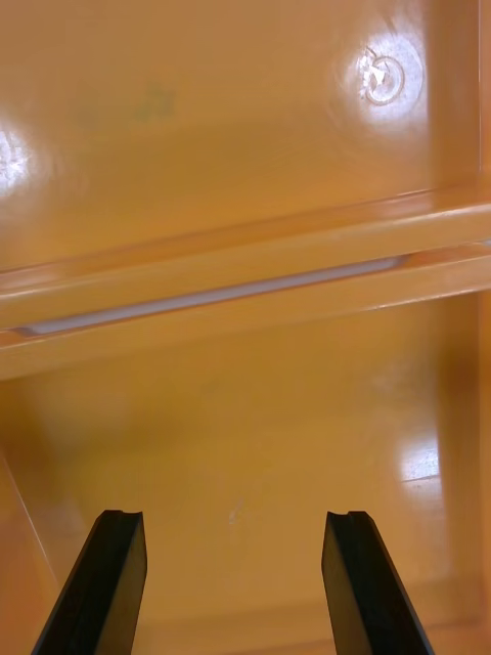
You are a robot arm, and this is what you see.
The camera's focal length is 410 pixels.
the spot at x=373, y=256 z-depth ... 16cm
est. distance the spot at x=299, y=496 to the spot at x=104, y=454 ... 13cm
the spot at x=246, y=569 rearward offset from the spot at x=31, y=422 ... 4cm
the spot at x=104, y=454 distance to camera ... 26cm
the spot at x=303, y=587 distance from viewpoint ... 29cm
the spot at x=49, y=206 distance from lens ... 21cm
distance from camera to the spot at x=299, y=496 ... 27cm
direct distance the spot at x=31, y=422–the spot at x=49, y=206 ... 13cm
